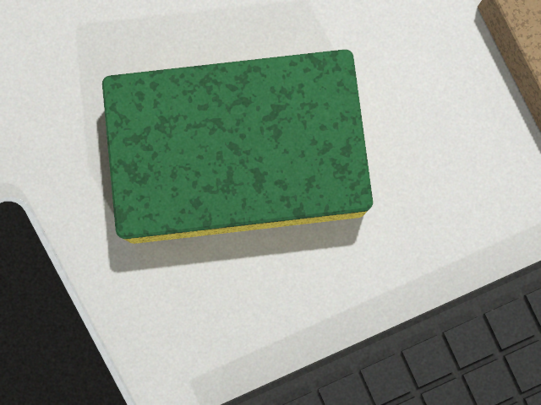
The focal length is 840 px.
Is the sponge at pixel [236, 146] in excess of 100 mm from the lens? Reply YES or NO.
YES
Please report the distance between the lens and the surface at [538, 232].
~370 mm
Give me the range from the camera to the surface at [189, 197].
~341 mm
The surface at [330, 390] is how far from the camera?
~343 mm
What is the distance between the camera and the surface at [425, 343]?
~346 mm
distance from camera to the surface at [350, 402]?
~343 mm
